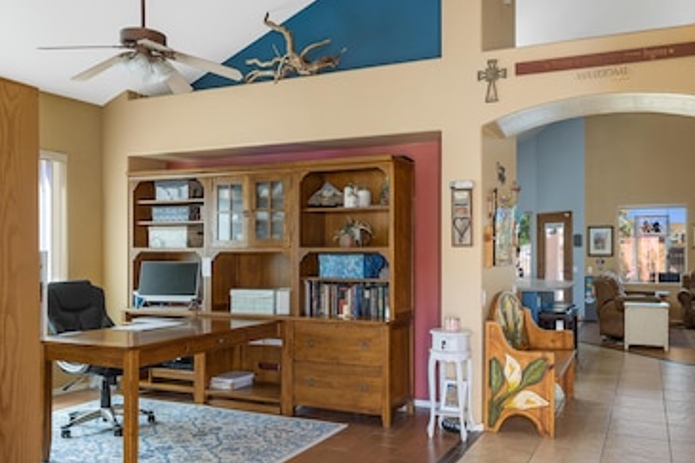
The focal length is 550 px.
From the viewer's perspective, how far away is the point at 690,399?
474cm

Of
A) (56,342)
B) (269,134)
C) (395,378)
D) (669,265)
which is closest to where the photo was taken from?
(56,342)

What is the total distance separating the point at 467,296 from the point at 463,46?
6.42ft

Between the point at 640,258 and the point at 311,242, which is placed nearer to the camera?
the point at 311,242

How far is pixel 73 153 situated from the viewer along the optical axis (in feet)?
19.7

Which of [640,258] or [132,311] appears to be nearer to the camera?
[132,311]

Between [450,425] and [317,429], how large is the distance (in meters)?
1.04

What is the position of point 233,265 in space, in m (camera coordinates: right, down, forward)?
(-1.09, 0.36, 5.61)

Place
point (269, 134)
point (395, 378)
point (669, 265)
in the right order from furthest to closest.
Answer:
point (669, 265), point (269, 134), point (395, 378)

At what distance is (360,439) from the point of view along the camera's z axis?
13.1 ft

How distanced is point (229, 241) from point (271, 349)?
1.12m

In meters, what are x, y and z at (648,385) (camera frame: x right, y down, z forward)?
(3.16, 1.62, 5.32)

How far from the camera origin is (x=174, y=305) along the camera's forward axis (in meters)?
5.61

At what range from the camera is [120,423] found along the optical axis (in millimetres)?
4506

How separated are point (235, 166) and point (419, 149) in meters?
1.84

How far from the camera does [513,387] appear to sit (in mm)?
3955

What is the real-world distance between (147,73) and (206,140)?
1596 millimetres

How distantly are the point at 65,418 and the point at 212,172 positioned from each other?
238 centimetres

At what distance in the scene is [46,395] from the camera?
12.8ft

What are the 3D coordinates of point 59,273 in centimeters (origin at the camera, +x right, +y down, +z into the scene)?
(-283, 44, 591)

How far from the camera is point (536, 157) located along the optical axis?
38.7ft

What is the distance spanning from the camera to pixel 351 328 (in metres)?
4.49
